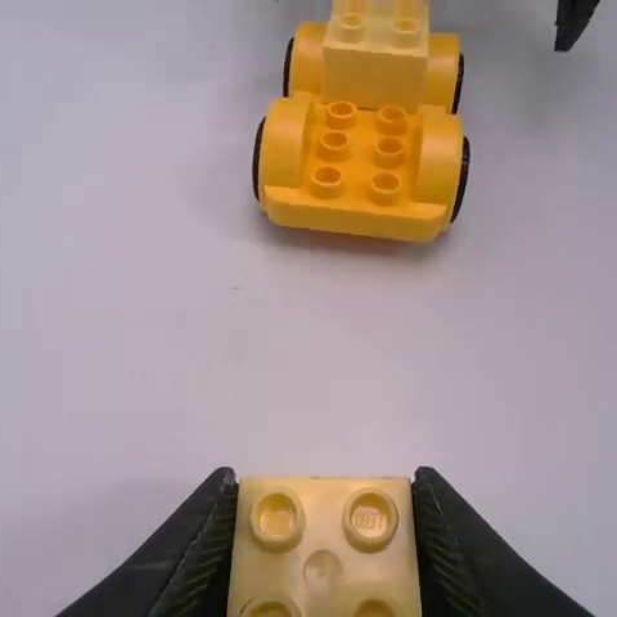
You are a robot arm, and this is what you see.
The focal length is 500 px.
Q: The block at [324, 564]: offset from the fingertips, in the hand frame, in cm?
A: Shift 0.0 centimeters to the right, 0.4 centimeters down and 1.2 centimeters back.
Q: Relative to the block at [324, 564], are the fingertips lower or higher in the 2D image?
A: The fingertips are higher in the 2D image.
